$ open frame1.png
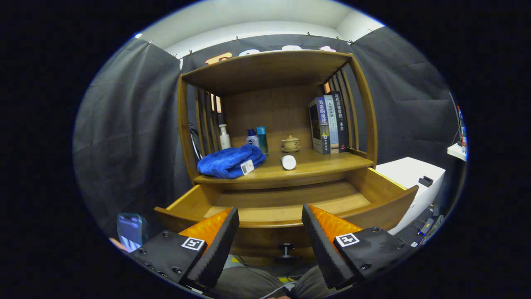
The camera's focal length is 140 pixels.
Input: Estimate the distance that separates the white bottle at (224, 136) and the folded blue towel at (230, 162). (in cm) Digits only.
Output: 29.0
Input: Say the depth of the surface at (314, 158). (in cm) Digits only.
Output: 45.4
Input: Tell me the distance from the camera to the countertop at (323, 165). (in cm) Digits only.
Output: 36.5
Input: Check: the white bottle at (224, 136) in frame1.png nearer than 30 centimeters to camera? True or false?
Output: False.
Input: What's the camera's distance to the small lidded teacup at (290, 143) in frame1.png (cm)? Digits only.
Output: 58.6
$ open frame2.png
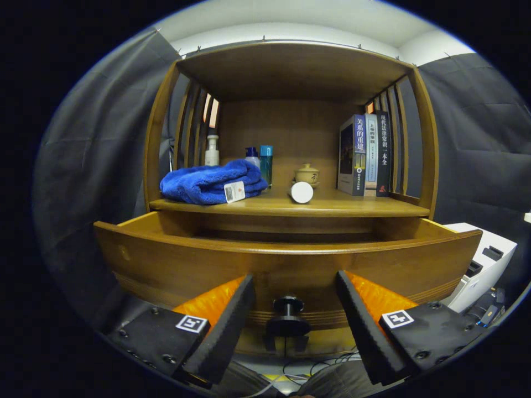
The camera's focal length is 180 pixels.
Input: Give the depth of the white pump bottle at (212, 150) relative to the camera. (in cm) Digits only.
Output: 52.7
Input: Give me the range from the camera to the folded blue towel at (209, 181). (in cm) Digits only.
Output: 27.1
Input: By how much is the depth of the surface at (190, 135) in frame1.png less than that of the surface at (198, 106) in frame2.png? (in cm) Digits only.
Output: 6.7
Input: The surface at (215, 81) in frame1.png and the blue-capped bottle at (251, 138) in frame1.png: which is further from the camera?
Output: blue-capped bottle at (251, 138) in frame1.png
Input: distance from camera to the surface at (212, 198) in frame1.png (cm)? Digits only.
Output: 42.8
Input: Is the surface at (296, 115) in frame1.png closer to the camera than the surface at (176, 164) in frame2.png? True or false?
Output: False.
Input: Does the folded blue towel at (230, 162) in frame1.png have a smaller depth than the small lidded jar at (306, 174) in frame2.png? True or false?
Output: True.
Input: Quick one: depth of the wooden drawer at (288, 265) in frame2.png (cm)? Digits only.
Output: 13.6
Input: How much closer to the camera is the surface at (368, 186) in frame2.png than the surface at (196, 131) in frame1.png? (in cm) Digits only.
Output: 66.1
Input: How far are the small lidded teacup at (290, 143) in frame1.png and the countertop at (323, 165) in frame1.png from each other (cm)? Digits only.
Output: 24.7
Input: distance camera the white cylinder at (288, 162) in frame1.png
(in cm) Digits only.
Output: 36.9
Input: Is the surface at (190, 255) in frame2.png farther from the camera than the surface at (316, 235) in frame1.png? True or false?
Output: True.
